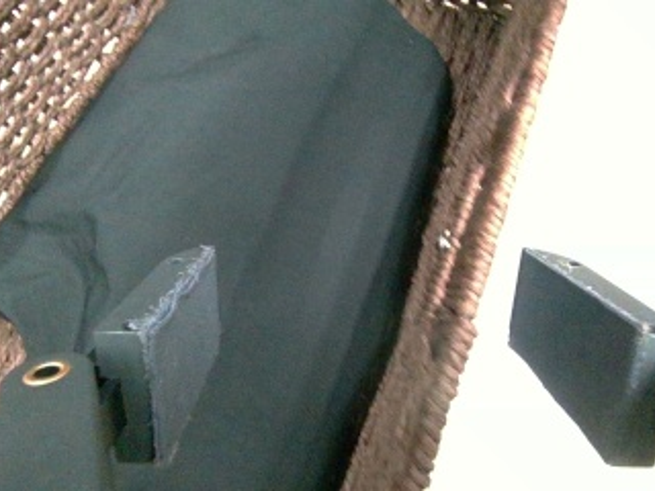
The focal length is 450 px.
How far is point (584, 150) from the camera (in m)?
0.282
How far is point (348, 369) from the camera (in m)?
0.215
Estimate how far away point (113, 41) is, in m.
0.306
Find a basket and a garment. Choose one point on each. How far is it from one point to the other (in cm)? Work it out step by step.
Basket: pixel (7, 62), depth ≈ 23.8 cm
Garment: pixel (250, 148), depth ≈ 23.3 cm
Gap across the image ≈ 14.1 cm
Depth gap = 23.8 - 23.3 = 0.5 cm
Straight-line distance = √(gap across the image² + depth gap²) = √(14.1² + 0.5²) = 14.1 cm
